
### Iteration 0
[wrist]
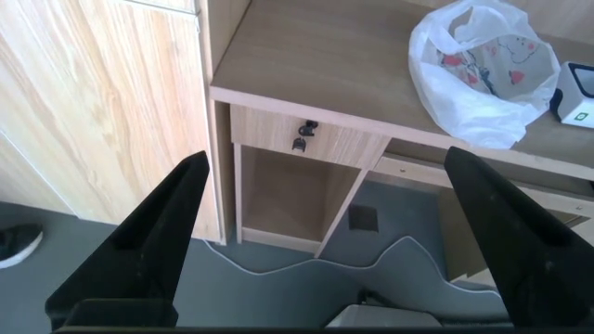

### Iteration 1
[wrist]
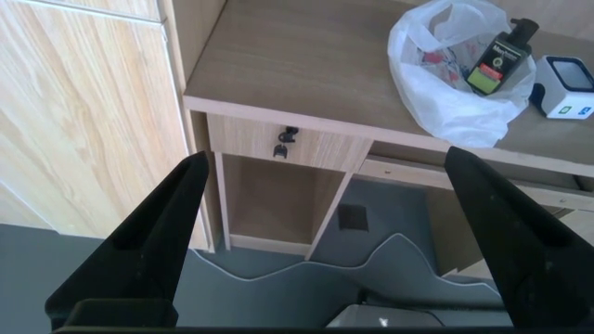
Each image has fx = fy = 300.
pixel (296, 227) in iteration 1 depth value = 101.1 centimeters
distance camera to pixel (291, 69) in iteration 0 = 55.2 centimeters
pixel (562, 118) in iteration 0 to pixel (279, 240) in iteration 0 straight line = 80.1 centimeters
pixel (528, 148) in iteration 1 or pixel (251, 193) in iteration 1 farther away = pixel (251, 193) in iteration 1
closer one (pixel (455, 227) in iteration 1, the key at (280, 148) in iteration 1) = the key at (280, 148) in iteration 1
